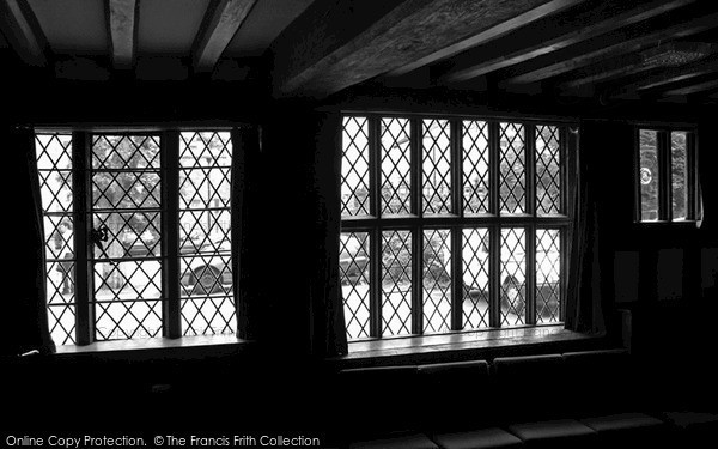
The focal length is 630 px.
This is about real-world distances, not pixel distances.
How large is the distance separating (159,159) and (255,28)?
1.40 m

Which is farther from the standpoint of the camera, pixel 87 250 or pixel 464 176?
pixel 464 176

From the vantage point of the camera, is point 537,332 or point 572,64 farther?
point 537,332

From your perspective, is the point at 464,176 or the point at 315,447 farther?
the point at 464,176

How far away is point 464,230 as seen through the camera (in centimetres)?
533

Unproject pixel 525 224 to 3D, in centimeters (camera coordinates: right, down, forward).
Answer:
(145, 0, 543)

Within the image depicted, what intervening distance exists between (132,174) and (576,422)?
379 cm

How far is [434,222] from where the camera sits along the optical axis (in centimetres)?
518

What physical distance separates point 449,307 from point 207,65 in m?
2.76

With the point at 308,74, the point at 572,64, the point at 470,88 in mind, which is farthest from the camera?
the point at 470,88

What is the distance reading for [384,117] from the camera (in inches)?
197

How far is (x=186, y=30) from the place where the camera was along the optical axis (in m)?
3.72

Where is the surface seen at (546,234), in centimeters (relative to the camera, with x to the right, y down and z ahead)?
(166, 8, 555)

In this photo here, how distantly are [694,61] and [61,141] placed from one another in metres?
4.36

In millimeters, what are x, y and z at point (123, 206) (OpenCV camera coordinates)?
(-1714, -131, 4559)

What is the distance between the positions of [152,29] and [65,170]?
1385 mm

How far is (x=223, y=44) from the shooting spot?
3.54 m

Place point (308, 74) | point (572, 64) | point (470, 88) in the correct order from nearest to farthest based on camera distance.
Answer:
1. point (308, 74)
2. point (572, 64)
3. point (470, 88)

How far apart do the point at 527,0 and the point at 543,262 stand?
3.70 metres

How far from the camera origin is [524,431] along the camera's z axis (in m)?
4.52

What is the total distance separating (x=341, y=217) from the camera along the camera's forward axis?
16.2 feet

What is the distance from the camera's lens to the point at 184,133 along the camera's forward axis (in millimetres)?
4648

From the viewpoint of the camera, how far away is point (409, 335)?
5.14 m
